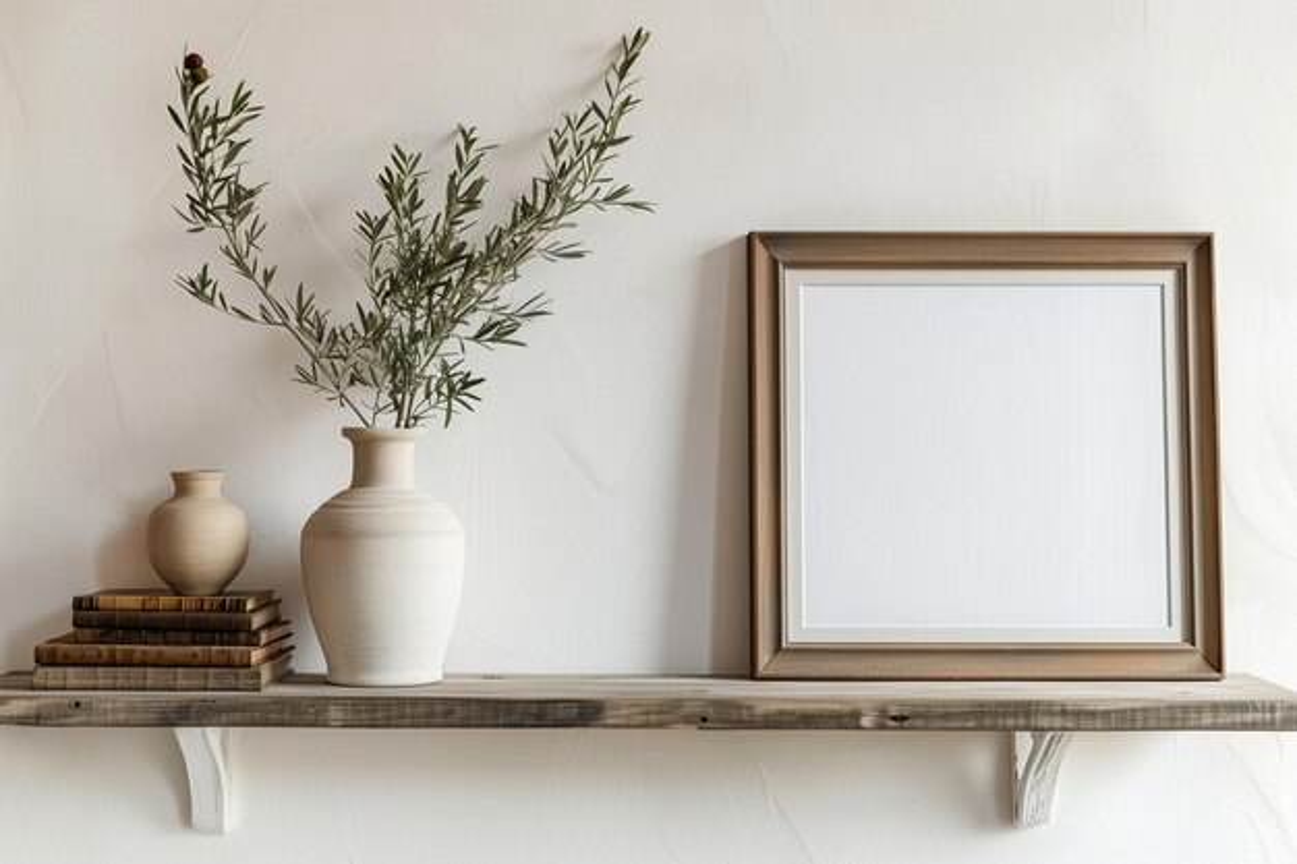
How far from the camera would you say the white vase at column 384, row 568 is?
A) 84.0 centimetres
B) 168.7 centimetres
B)
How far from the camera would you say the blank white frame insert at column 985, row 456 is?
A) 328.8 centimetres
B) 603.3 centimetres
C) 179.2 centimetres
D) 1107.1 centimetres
C)
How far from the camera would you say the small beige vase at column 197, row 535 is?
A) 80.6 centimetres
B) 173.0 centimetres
B)
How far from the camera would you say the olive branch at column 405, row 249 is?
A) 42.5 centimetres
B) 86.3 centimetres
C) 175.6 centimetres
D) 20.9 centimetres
C)
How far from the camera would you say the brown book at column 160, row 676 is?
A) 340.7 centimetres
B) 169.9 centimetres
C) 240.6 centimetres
B)
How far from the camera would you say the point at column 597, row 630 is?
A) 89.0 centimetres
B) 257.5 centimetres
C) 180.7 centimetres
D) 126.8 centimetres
C)
